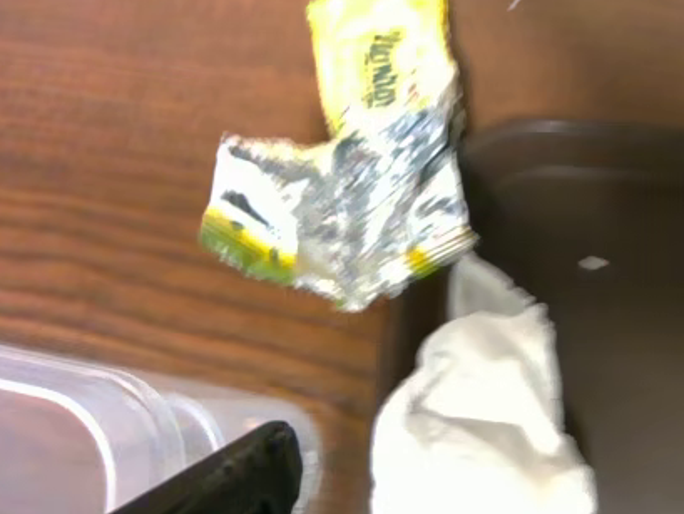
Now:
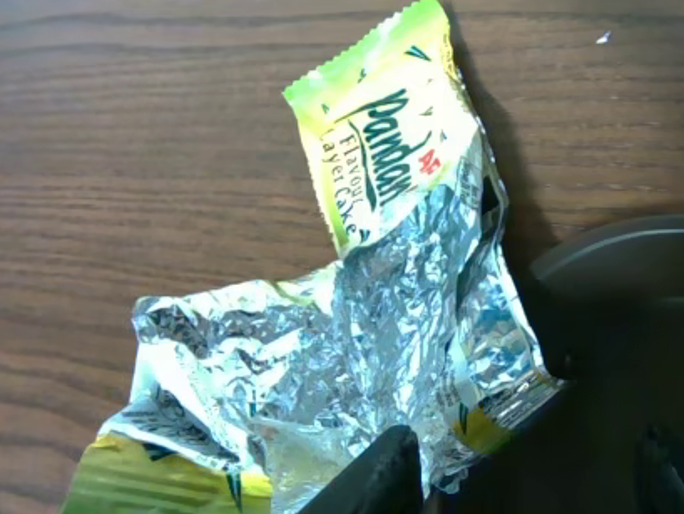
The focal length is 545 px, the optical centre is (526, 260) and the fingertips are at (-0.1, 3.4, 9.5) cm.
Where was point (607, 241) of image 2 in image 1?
[512, 132]
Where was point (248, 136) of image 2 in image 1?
[234, 36]
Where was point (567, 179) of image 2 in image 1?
[488, 92]
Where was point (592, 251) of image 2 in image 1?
[502, 138]
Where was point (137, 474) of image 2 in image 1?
[225, 233]
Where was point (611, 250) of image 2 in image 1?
[514, 137]
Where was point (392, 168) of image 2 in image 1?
[381, 89]
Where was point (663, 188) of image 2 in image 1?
[551, 102]
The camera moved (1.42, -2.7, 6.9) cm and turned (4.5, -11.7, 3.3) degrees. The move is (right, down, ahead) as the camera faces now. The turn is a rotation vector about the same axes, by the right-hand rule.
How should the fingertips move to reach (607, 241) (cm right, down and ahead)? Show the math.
Match in image 1: (512, 132)
Lens distortion: small
With the camera's turn undone = (512, 132) rotated by (-4.5, 11.7, -3.3) degrees = (618, 173)
Shift in y = 173 - 241 = -68 px
Pixels from centre = 173 - 260 = -87 px
Depth = (focal length * move down - pixels from centre * move ahead) / shift = (545 * (-2.7) - (-87) * 6.9) / (-68) = (-1471.5 - (-600.3)) / (-68) = -871.2 / (-68) = 12.8 cm
Right of the camera = (x - centre x) * depth / focal length = (607 - 526) * 12.8 / 545 = 1.9 cm
Down from the camera = (y - centre y) * depth / focal length = (241 - 260) * 12.8 / 545 = -0.4 cm
From the fingertips = (right, down, depth) - fingertips = (1.9, -0.4, 12.8) - (-0.1, 3.4, 9.5) = (2.0, -3.8, 3.3) cm
Between the fingers? no
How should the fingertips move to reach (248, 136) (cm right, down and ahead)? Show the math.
Match in image 1: (234, 36)
Lens distortion: small
With the camera's turn undone = (234, 36) rotated by (-4.5, 11.7, -3.3) degrees = (361, 113)
Shift in x = 361 - 248 = 113 px
Pixels from centre = 361 - 526 = -165 px
Depth = (focal length * move right - pixels from centre * move ahead) / shift = (545 * 1.42 - (-165) * 6.9) / 113 = (773.9 - (-1138.5)) / 113 = 1912.4 / 113 = 16.9 cm
Right of the camera = (x - centre x) * depth / focal length = (248 - 526) * 16.9 / 545 = -8.6 cm
Down from the camera = (y - centre y) * depth / focal length = (136 - 260) * 16.9 / 545 = -3.8 cm
From the fingertips = (right, down, depth) - fingertips = (-8.6, -3.8, 16.9) - (-0.1, 3.4, 9.5) = (-8.5, -7.2, 7.4) cm
Between the fingers? no
